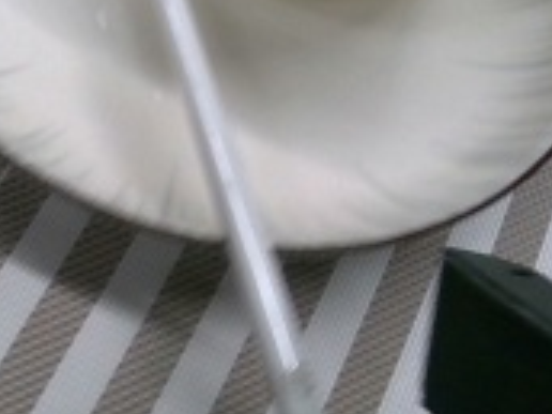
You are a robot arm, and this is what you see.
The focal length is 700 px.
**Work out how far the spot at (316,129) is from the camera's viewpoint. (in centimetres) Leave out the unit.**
17.8

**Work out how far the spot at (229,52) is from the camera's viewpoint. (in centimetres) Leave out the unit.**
18.0

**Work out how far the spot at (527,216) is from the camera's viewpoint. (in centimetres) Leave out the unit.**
19.6

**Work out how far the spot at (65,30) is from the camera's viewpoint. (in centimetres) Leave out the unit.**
16.8

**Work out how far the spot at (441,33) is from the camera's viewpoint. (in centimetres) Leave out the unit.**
19.9

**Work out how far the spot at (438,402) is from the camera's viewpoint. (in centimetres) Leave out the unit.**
9.9

